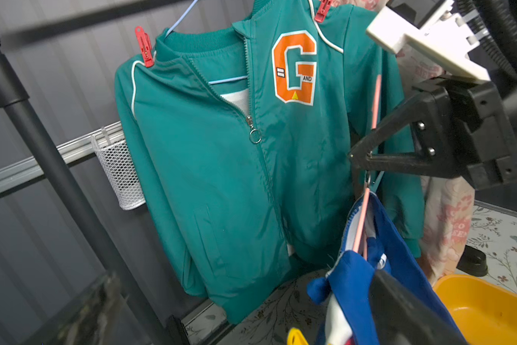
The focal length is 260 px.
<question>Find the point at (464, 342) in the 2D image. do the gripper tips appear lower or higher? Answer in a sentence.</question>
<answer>The gripper tips are higher in the 2D image.</answer>
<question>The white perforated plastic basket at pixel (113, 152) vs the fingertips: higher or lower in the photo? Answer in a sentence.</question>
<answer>The white perforated plastic basket at pixel (113, 152) is higher in the photo.</answer>
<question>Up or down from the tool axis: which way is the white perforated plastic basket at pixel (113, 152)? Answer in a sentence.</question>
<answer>It's down in the gripper's frame.</answer>
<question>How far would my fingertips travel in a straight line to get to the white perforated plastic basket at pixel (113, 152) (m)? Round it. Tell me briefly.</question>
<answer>Looks like 0.36 m.</answer>
